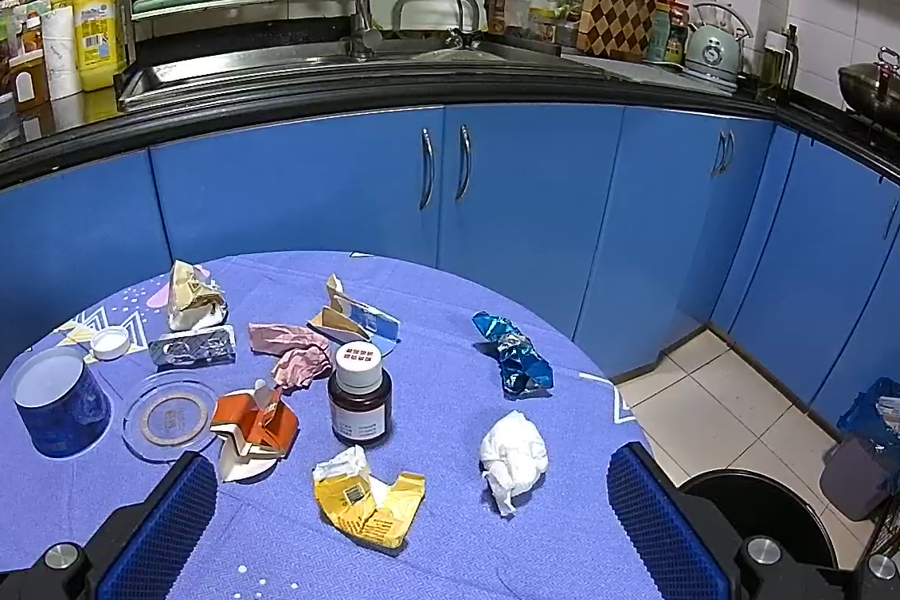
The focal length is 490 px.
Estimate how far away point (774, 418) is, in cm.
111.3
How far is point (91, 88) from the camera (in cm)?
64.5
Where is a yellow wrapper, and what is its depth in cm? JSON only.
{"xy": [369, 500], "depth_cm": 28.3}
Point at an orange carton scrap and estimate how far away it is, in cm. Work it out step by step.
Position in the image: (253, 425)
Edge pixels: (236, 391), (267, 467)
Size in the image = √((267 - 236)² + (467 - 391)²) = 82 px
Actual size ≈ 5.6 cm
Distance from the camera = focal length × actual size / size in the image = 490 × 5.6 / 82 = 33.5 cm
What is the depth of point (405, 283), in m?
0.513
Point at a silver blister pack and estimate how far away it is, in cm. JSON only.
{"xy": [193, 347], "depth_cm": 38.1}
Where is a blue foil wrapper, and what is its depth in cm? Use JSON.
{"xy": [510, 357], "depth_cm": 39.3}
